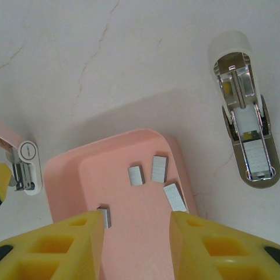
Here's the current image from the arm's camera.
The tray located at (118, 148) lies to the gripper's left.
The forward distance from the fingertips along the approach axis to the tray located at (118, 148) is 5 inches.
